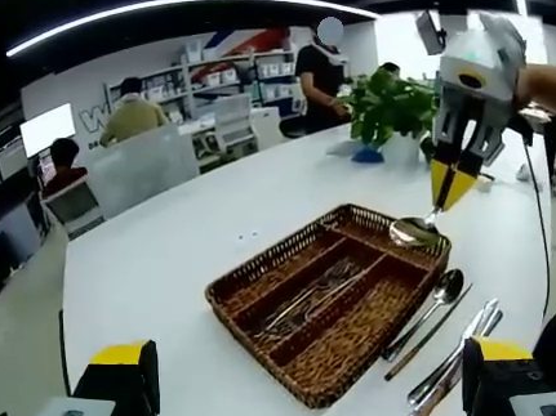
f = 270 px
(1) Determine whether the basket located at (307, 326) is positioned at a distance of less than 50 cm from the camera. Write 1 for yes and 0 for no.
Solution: 1
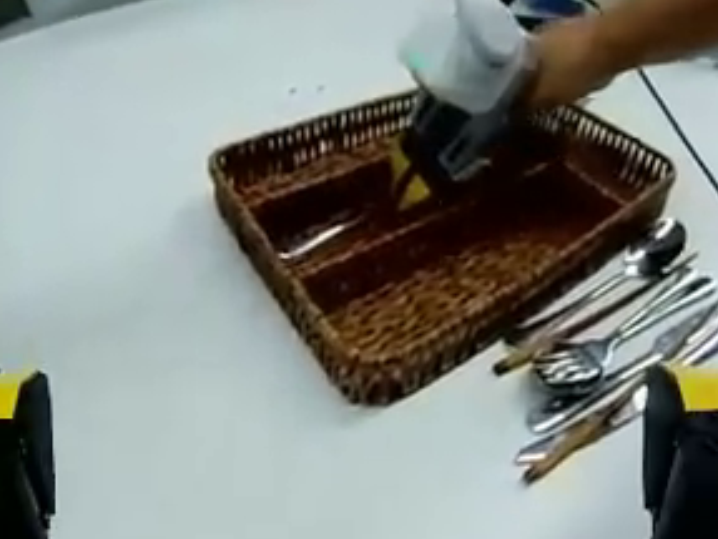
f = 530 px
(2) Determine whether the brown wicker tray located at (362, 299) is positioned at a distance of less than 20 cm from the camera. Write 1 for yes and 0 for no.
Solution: 0
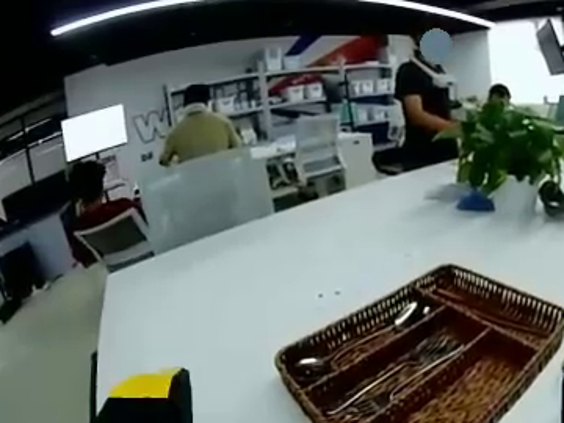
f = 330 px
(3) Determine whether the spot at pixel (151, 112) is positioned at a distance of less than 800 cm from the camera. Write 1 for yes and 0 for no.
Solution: 1
